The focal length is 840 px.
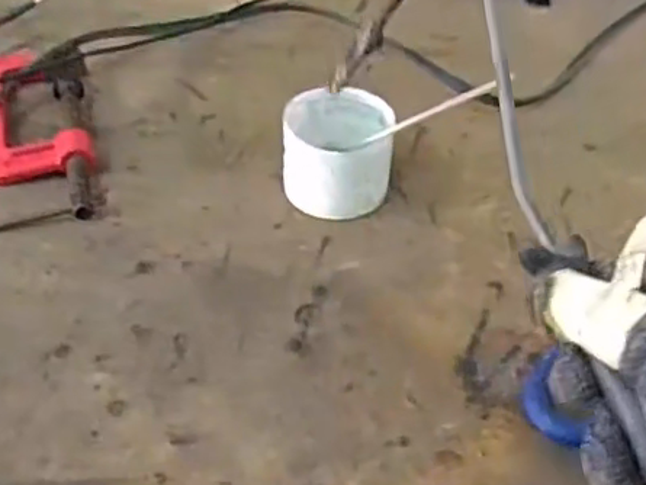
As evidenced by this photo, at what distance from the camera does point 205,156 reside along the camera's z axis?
21.34 inches

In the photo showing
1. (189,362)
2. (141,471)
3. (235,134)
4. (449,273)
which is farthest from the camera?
(235,134)

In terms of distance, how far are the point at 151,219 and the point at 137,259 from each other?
0.033m

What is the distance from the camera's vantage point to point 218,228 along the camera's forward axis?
1.626ft

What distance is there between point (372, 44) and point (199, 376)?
0.191 metres

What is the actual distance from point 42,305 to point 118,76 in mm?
216

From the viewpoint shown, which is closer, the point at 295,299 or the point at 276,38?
the point at 295,299

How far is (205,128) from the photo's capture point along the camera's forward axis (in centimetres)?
56.4

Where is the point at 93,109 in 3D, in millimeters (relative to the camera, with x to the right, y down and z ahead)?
(-154, -89, 573)

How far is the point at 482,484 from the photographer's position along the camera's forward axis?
1.254ft

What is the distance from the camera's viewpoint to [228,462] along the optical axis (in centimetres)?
38.6

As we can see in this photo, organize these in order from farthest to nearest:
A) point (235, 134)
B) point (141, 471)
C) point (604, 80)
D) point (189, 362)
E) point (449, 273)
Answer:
point (604, 80)
point (235, 134)
point (449, 273)
point (189, 362)
point (141, 471)

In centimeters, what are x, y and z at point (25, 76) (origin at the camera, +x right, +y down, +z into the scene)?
(-20.1, -11.2, 57.7)

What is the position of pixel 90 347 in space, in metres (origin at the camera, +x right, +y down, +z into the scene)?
(-0.117, 0.053, 0.430)

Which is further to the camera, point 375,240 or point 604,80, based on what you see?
point 604,80

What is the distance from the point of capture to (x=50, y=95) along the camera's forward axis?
572mm

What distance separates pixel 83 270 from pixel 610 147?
0.353m

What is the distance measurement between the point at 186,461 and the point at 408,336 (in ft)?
0.428

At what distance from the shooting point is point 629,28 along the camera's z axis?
0.690 meters

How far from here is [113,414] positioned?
403mm

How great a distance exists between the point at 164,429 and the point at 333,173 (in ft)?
0.560

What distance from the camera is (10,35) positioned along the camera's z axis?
24.77 inches
